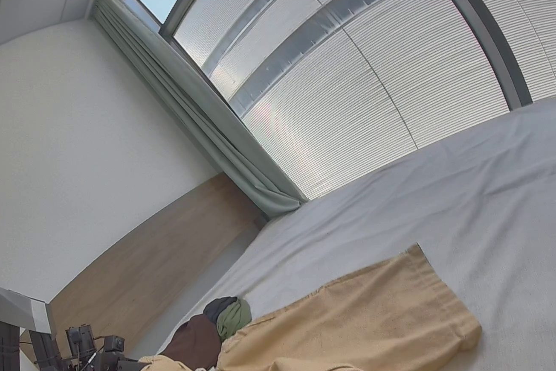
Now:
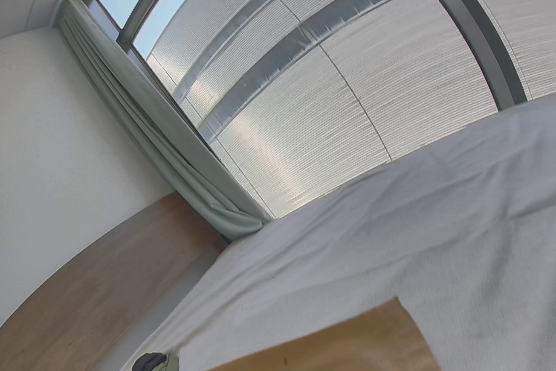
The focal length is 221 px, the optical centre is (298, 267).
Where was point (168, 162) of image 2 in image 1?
[216, 146]
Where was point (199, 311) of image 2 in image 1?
[257, 268]
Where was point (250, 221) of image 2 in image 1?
[289, 201]
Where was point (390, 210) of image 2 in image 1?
[411, 190]
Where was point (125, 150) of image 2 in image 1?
[174, 135]
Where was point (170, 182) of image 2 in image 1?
[218, 164]
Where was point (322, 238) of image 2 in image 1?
[359, 210]
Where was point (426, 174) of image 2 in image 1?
[439, 165]
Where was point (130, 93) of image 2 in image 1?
[179, 84]
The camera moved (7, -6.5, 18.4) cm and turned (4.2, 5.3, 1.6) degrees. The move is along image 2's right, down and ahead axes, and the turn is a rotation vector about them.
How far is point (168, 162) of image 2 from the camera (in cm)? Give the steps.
In image 1: (216, 146)
Lens distortion: too large to triangulate
Depth ≈ 101.7 cm
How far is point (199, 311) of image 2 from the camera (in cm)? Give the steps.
In image 1: (257, 268)
Lens distortion: too large to triangulate
Depth ≈ 64.2 cm
